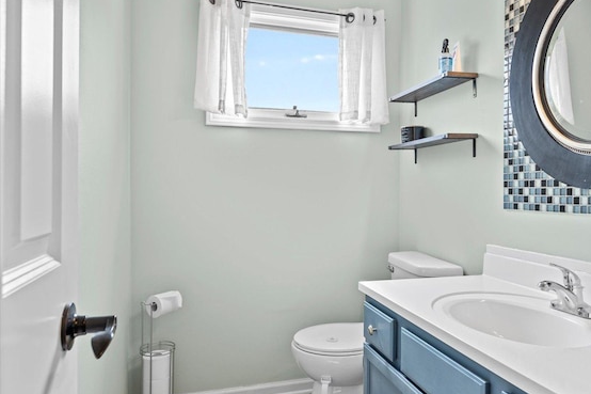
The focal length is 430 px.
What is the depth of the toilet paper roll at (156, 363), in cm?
215.8
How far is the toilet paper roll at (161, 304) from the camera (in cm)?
218.2
